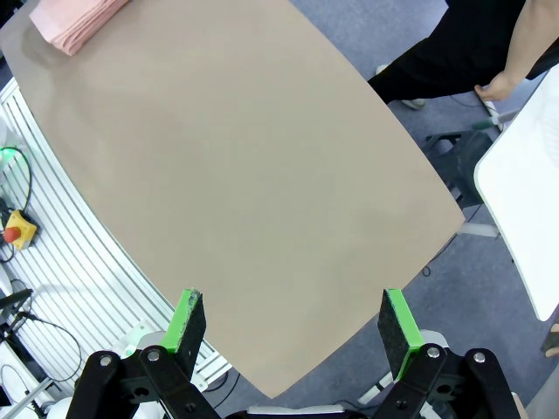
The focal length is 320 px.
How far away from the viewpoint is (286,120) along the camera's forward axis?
1.967 feet

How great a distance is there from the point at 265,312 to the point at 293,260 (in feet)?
0.387

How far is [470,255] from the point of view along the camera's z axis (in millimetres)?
1593

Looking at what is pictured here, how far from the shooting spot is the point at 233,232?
594 millimetres

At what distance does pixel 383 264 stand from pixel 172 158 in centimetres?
47.5

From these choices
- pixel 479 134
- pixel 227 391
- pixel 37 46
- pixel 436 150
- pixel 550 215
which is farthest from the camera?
pixel 436 150

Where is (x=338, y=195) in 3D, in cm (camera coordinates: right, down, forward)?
(11.3, -4.1, 61.6)

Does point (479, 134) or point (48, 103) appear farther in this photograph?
point (479, 134)

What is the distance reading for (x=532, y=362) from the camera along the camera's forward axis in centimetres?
171.2

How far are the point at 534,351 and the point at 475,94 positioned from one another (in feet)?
6.410

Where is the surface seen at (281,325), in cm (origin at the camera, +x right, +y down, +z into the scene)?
(0.1, 21.9, 61.0)

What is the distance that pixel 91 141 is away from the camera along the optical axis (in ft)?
1.814

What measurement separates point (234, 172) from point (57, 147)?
15.57 inches

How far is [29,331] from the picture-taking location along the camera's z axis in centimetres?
66.5

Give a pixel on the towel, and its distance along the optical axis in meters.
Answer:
(74, 22), 0.478 meters

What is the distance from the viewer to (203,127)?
58.1 cm

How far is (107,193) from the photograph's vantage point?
561 millimetres

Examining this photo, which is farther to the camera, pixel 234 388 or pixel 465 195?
pixel 234 388
